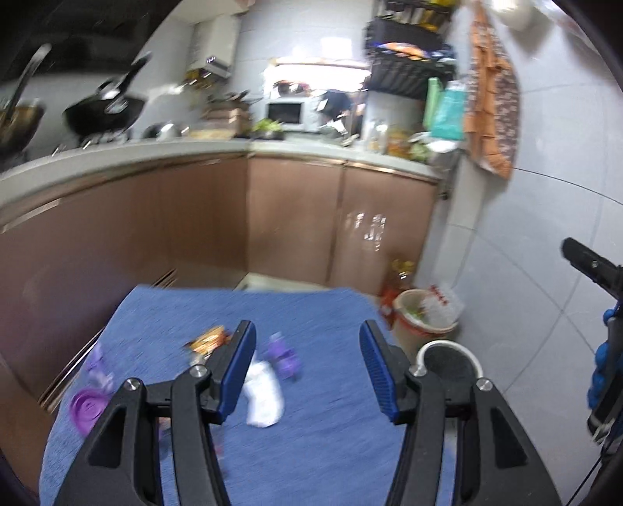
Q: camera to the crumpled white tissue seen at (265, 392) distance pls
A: 29.3 cm, roughly.
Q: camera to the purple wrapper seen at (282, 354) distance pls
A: 35.1 cm, roughly.
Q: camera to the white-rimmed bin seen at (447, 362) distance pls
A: 71.3 cm, roughly.
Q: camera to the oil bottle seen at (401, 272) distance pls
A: 106.6 cm, roughly.
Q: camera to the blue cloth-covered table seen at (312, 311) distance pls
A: 49.4 cm, roughly.
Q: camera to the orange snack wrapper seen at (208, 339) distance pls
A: 33.4 cm, roughly.
